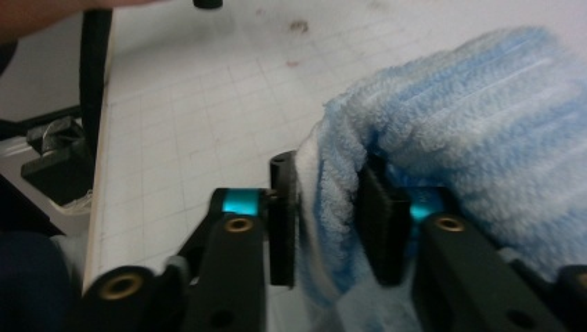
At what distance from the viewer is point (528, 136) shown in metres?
0.07

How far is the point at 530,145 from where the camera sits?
0.07 meters

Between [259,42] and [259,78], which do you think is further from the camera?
[259,42]

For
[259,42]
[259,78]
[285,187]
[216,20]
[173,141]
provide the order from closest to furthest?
[285,187] → [173,141] → [259,78] → [259,42] → [216,20]

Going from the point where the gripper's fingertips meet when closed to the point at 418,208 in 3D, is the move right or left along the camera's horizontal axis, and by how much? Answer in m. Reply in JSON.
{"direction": "right", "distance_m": 0.023}

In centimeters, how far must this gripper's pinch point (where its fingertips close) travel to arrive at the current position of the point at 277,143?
8.1

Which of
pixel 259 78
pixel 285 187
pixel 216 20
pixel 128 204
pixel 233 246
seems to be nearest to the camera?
pixel 233 246

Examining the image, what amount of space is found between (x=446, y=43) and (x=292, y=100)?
0.13 m

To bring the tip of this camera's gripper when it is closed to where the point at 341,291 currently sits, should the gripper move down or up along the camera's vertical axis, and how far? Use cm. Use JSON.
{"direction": "down", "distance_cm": 3.0}

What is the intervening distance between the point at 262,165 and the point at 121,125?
11.8cm

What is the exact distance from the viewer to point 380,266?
3.09 inches

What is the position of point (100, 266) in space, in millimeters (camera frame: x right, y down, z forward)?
(-98, 51, 152)

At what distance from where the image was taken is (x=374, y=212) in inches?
3.15

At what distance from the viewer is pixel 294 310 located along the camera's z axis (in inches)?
5.02

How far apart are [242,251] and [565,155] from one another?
72mm

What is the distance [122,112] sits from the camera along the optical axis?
22.7cm

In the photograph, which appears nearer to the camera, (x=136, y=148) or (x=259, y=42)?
(x=136, y=148)

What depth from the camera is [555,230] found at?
6.1cm

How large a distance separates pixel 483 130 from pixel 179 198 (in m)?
0.15

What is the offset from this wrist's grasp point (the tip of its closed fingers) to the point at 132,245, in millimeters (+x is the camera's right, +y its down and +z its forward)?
(-93, 33, 45)

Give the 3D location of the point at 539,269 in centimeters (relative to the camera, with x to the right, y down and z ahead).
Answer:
(5.2, 2.2, 6.3)

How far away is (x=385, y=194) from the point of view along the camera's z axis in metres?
0.08

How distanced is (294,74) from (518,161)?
0.18 metres

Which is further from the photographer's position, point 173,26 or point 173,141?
point 173,26

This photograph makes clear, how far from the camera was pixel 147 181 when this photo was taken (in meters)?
0.18

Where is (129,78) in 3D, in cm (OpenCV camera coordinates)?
(-13.9, -7.6, 25.5)
